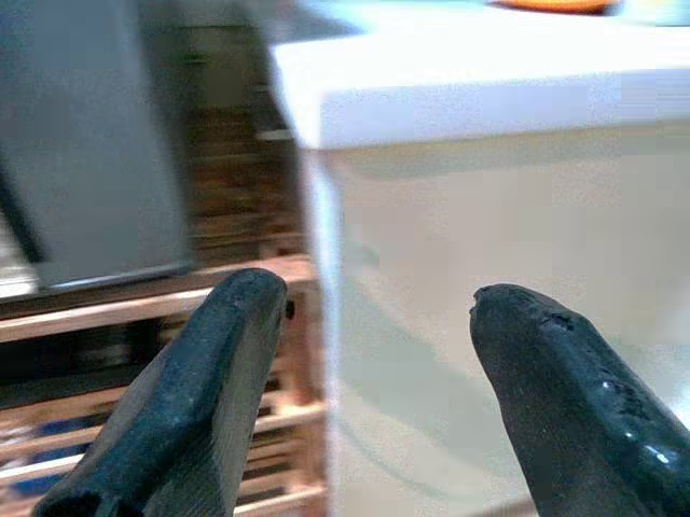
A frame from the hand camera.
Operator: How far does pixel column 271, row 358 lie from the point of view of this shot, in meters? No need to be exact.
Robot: ~0.10 m.
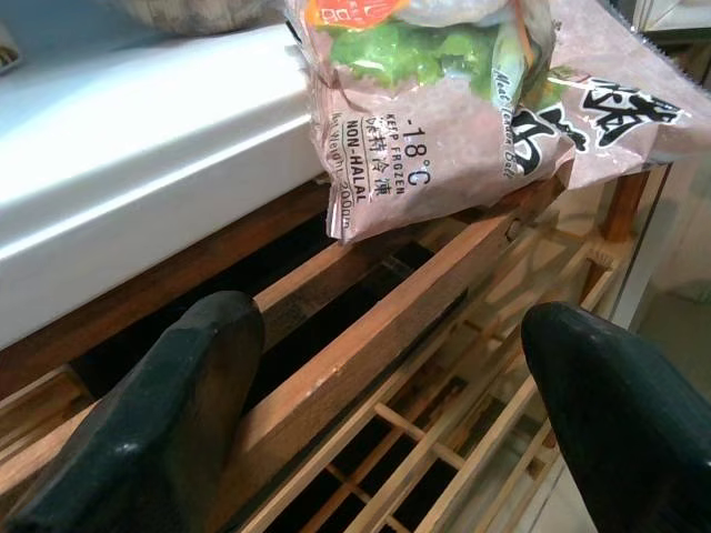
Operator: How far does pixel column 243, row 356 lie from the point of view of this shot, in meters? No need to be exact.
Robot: ~0.10 m.
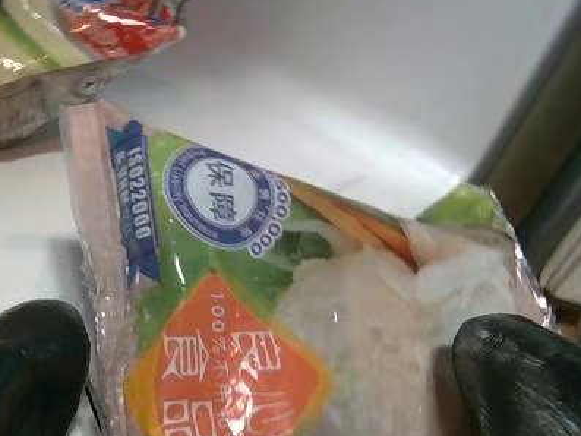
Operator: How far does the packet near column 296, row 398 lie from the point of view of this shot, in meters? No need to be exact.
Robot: ~0.09 m.
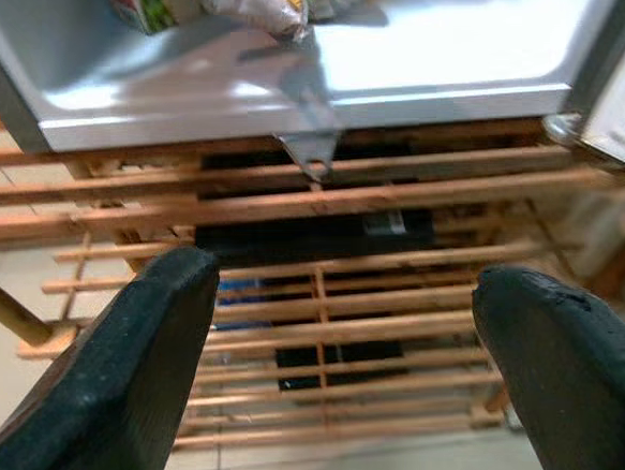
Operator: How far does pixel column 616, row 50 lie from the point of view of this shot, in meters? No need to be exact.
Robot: ~0.26 m.
